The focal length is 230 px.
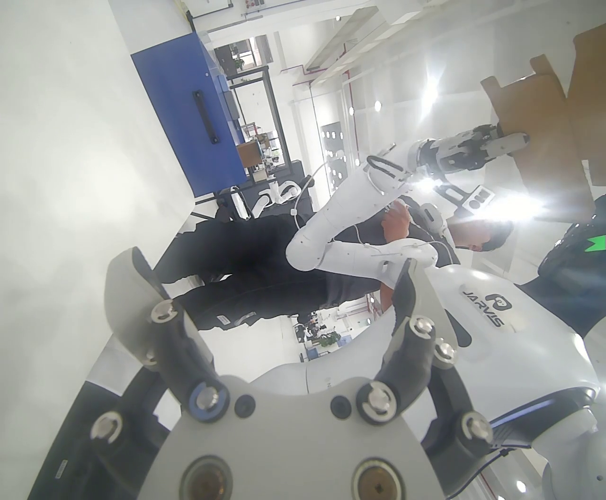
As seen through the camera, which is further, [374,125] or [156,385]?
[374,125]

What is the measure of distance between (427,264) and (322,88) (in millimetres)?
7946

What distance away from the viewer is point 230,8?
169.19 inches

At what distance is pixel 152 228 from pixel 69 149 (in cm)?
15.9

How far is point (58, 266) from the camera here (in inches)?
8.09

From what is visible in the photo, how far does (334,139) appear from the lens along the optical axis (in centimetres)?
714.0

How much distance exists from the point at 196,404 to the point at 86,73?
503 mm

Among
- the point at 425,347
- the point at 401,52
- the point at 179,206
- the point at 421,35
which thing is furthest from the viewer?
the point at 401,52

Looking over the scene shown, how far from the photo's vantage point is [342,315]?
6.41 m

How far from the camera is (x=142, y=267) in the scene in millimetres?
86

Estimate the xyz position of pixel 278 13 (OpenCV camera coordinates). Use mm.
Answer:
(-329, -4763, 4277)

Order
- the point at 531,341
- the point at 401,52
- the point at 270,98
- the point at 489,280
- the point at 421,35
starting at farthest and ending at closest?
the point at 401,52
the point at 421,35
the point at 270,98
the point at 489,280
the point at 531,341

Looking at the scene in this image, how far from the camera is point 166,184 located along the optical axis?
489 millimetres

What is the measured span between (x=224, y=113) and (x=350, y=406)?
0.76 metres

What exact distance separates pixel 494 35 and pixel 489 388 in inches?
228.01

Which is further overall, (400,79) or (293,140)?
(293,140)

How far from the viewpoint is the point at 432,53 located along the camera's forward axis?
4.39 meters

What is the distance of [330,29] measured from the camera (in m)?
5.75

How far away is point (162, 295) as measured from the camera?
8.3 centimetres

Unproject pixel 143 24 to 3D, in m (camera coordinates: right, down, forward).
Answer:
(-1.650, -2.455, 2.225)

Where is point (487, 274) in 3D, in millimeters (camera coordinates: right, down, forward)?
(349, 45, 395)

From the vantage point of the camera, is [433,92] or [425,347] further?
[433,92]

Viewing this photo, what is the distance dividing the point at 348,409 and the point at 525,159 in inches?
15.73
